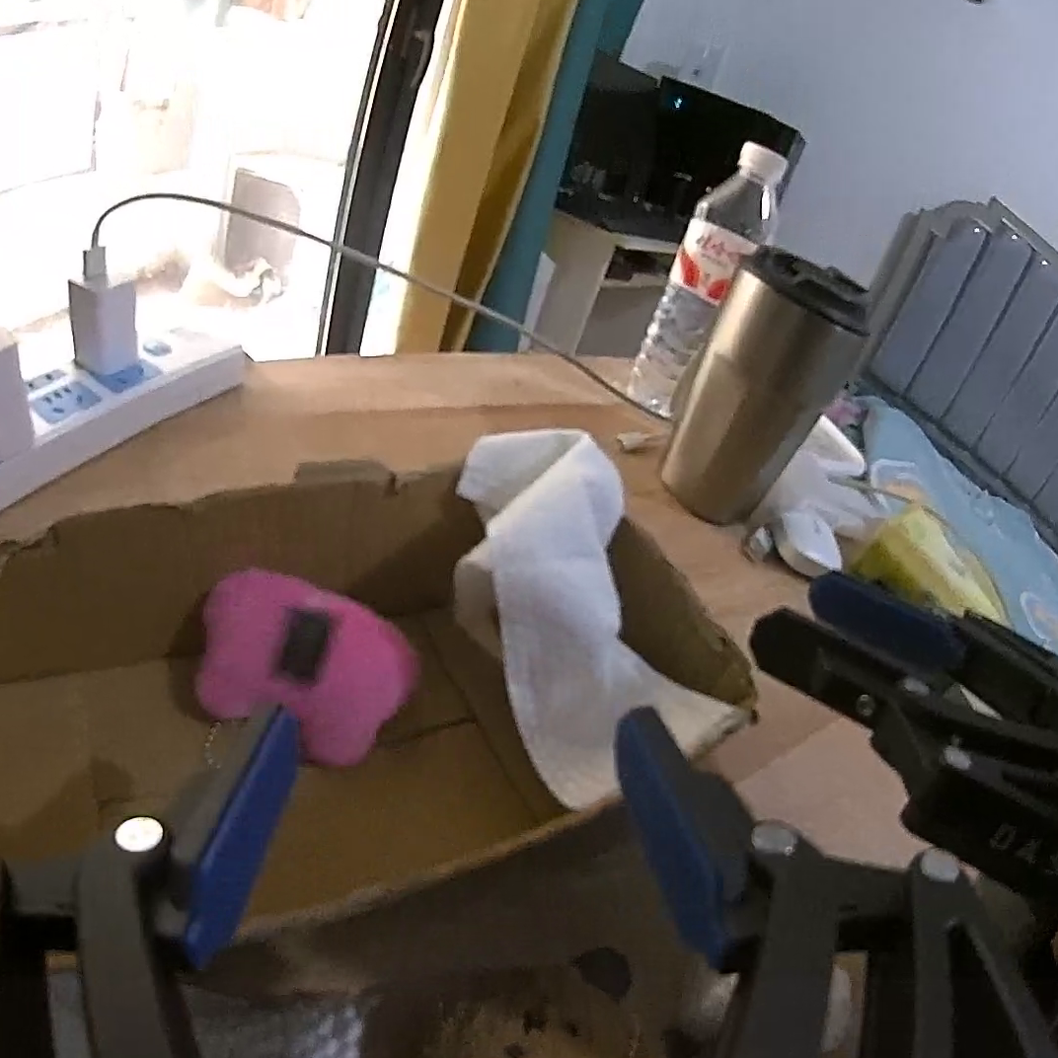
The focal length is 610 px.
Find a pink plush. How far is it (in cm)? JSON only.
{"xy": [293, 642], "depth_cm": 18.5}
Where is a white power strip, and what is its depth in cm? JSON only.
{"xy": [85, 415], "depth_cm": 26.0}
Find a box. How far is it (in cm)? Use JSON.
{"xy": [24, 710], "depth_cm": 17.3}
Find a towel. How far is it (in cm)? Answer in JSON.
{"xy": [534, 589], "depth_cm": 17.4}
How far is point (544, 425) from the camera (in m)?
0.39
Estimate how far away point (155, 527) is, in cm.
17.4
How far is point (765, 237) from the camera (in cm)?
32.6
